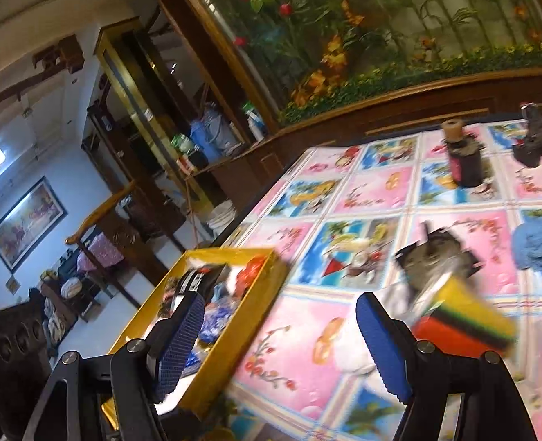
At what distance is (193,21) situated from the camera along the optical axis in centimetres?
132.7

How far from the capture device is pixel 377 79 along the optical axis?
1073 mm

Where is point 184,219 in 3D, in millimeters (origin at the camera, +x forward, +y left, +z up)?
(3626, 1297, 23)

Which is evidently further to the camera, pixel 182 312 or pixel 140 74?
pixel 140 74

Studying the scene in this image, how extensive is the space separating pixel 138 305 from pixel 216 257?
861mm

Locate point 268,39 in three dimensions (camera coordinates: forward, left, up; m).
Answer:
(1.208, 0.026, 1.075)

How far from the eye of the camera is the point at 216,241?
573mm

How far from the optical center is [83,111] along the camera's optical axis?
9.733ft

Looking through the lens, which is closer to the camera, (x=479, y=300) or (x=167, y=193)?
(x=479, y=300)

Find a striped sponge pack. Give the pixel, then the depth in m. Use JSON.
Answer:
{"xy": [467, 328], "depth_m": 0.116}

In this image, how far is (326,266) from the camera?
323 mm

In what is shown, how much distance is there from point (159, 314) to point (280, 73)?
1.464m

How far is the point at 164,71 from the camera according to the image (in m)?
1.997

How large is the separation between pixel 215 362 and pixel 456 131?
1.361 ft

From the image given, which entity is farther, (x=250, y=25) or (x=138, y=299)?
(x=138, y=299)

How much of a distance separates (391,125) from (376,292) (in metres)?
1.157

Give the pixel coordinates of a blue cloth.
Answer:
(537, 246)

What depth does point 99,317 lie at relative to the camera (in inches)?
108.68

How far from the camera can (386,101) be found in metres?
1.044
